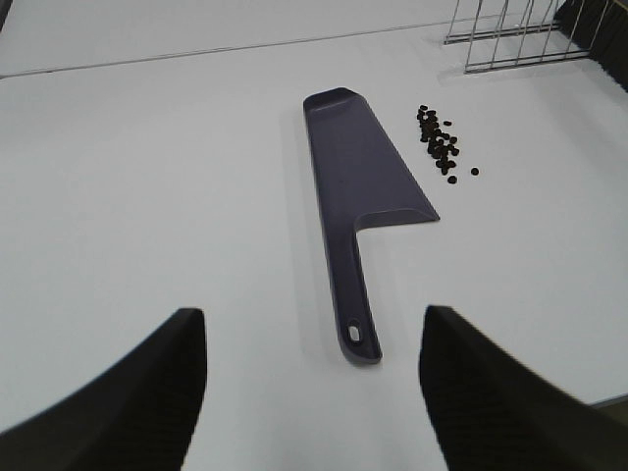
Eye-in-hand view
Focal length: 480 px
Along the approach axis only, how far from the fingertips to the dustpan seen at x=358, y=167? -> 39 cm
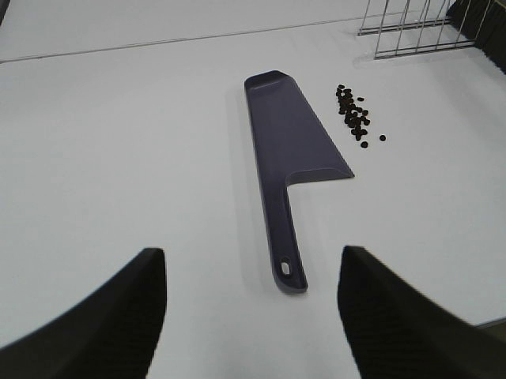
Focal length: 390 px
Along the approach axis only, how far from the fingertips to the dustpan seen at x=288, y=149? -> 37 cm
